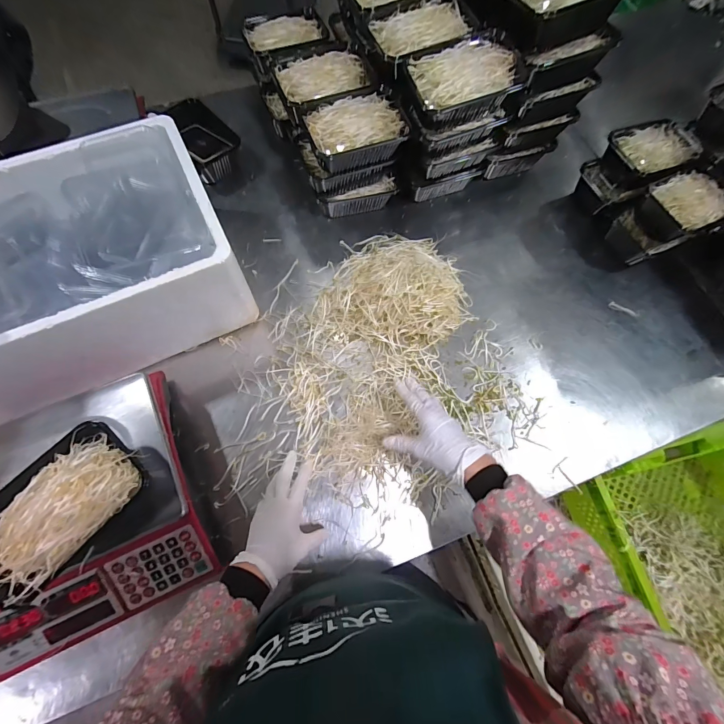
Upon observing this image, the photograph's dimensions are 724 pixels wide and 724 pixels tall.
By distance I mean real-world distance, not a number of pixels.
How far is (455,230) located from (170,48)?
7.757ft

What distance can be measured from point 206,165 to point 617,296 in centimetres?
89.2

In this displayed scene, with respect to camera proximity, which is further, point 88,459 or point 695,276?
point 695,276

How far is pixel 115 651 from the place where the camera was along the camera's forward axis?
490mm

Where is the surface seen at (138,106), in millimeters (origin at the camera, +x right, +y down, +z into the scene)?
(-467, -533, 708)

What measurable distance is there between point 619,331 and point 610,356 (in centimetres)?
6.0

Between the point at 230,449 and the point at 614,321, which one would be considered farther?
the point at 614,321

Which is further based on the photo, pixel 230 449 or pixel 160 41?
pixel 160 41

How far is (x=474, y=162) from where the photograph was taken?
0.73 m

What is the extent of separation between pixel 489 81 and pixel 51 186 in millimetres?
720

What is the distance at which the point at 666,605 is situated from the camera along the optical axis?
0.77 metres

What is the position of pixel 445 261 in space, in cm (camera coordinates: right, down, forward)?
(17.0, -20.7, 73.1)

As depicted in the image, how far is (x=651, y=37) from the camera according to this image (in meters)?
1.12

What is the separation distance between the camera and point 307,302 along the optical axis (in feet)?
2.23

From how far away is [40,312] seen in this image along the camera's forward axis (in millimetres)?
489

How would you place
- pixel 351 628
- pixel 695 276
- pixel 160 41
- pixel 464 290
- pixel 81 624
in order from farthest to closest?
pixel 160 41 → pixel 695 276 → pixel 464 290 → pixel 81 624 → pixel 351 628

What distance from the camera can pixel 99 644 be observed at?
1.613 feet

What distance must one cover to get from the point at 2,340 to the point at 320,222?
1.846ft

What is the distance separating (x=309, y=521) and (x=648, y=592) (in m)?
0.60

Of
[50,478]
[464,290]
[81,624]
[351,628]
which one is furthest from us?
[464,290]

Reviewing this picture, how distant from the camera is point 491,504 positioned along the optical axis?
1.308 feet

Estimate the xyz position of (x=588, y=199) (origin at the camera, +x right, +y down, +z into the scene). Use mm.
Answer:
(493, -355, 792)

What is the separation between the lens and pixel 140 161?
592 millimetres
